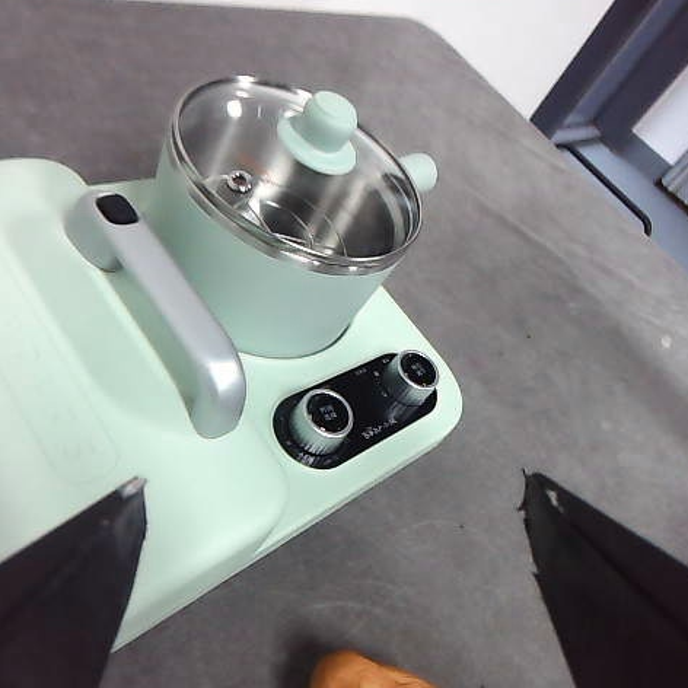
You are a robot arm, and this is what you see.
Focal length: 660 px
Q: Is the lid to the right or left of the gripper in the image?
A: Left.
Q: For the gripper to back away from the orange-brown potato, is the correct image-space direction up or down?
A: Up.
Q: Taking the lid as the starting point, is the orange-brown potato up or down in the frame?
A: Down.
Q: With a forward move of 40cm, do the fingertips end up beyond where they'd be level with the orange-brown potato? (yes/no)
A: Yes.
